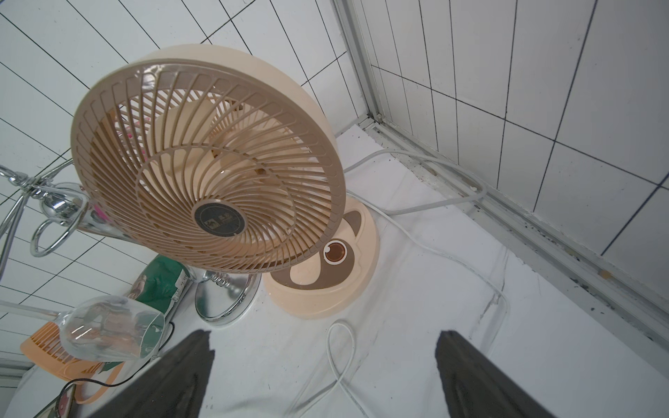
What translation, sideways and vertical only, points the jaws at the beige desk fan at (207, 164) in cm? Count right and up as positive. [-9.4, 3.6]
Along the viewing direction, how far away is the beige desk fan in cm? 17.9
